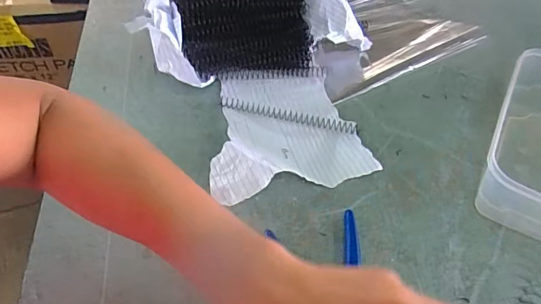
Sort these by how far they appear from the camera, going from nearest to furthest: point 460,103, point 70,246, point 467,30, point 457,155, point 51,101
point 51,101 < point 70,246 < point 457,155 < point 460,103 < point 467,30

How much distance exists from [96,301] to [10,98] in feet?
0.588

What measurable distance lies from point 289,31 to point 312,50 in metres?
0.039

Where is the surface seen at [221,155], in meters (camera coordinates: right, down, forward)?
(-0.048, 0.004, 0.434)

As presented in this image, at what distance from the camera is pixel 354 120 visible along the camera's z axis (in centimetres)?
51.5

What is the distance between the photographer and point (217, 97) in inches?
20.53

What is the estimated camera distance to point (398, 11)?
0.695 meters

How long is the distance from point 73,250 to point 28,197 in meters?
1.219

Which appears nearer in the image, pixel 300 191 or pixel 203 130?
pixel 300 191

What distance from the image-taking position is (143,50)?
0.569m

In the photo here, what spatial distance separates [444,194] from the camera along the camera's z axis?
446 millimetres

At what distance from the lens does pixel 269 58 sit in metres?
0.556

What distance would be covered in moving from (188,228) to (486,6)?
69.3 cm

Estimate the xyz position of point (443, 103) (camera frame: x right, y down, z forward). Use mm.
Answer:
(221, -62, 552)

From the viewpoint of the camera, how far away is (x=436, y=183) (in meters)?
0.454

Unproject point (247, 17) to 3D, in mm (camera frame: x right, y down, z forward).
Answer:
(-30, -173, 561)

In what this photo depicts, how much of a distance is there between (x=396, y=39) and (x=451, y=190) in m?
0.281

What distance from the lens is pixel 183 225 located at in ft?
0.763

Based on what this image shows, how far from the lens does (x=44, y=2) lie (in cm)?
129.3

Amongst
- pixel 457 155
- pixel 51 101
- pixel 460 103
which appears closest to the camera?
pixel 51 101

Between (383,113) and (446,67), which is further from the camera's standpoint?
(446,67)

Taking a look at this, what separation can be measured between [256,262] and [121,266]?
212 mm

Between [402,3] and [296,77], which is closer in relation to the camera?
[296,77]
